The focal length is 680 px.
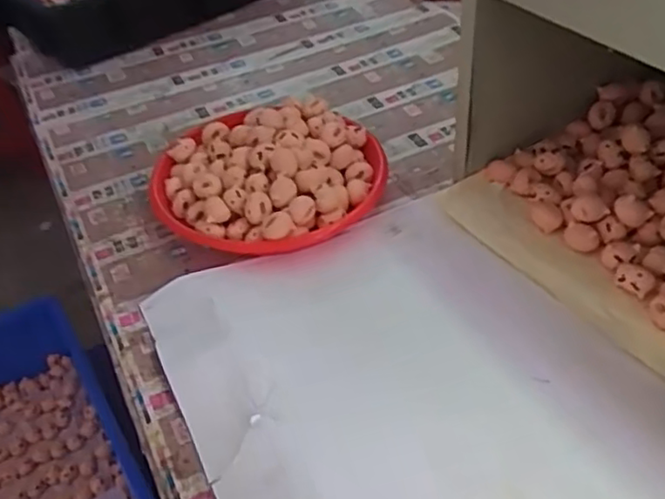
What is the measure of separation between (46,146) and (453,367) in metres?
0.579

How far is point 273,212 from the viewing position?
0.625 meters

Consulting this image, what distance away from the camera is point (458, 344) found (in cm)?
55.2

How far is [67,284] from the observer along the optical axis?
180.1cm

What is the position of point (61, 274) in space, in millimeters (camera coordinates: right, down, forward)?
(-721, 67, 1799)

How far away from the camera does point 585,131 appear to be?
0.699 metres

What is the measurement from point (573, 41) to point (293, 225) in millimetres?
300

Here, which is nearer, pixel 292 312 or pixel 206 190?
pixel 292 312

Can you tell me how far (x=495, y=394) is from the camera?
0.523 meters

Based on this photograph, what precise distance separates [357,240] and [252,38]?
1.684 feet

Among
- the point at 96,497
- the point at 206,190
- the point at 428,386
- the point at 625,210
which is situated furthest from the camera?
the point at 96,497

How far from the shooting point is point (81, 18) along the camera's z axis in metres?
1.142

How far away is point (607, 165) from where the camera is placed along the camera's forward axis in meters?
0.643

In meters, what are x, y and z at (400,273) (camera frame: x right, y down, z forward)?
(0.061, 0.021, 0.604)

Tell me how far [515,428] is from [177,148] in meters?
0.457

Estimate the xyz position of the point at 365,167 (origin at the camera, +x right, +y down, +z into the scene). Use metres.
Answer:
(0.035, -0.086, 0.707)

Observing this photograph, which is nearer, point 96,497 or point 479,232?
point 479,232

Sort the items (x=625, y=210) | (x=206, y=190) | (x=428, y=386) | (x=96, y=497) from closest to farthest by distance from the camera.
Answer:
(x=428, y=386) → (x=625, y=210) → (x=206, y=190) → (x=96, y=497)

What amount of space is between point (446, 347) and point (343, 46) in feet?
1.903

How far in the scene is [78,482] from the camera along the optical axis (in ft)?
3.512

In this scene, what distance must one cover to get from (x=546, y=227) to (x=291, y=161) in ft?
0.825

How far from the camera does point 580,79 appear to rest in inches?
26.23
